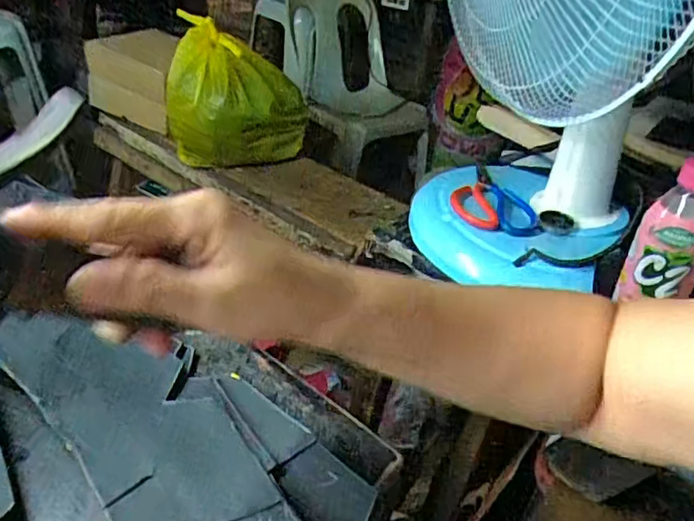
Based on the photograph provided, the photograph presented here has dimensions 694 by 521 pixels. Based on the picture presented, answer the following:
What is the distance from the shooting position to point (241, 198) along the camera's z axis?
1.169 m

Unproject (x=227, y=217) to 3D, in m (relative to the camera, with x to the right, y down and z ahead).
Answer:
(-0.050, -0.018, 0.241)

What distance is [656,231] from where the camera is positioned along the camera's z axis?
529 millimetres

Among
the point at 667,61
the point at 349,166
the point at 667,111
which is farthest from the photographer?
the point at 349,166

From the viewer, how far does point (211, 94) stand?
1.144m

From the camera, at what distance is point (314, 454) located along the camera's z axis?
13.63 inches

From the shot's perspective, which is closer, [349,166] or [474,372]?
[474,372]

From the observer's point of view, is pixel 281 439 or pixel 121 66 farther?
pixel 121 66

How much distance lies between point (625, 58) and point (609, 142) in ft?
0.640

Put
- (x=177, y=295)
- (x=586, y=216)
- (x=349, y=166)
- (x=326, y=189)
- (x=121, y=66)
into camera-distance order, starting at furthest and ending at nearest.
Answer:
(x=349, y=166) > (x=121, y=66) > (x=326, y=189) > (x=586, y=216) > (x=177, y=295)

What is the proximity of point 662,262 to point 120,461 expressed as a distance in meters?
0.472

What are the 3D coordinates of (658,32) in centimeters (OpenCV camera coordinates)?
(23.0, -16.9, 43.4)

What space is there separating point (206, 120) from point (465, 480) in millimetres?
832

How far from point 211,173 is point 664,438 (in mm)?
1053

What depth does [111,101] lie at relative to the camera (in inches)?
56.13

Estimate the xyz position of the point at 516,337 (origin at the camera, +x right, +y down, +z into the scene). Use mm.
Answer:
(95, 43, 331)

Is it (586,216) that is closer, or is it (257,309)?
(257,309)

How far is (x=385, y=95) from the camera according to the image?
210.1 cm

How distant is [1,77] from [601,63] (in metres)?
1.974

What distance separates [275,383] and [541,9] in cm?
37.2

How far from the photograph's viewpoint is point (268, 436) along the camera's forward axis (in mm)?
358

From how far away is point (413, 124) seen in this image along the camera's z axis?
1803 millimetres

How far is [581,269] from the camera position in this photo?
2.090 feet
